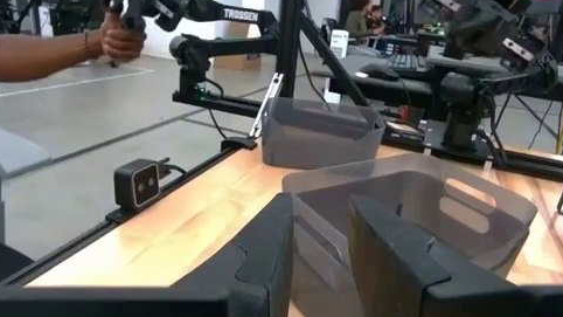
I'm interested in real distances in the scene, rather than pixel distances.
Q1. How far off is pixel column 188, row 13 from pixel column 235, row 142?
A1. 13.2 in

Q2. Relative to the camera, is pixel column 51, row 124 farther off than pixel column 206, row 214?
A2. yes

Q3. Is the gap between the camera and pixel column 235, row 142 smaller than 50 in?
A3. yes

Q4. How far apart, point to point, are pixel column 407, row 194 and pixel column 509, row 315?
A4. 16.0 in

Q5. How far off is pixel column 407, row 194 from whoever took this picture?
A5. 16.9 in

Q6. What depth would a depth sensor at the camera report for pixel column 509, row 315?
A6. 1.6 in

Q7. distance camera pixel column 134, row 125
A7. 127.2 in

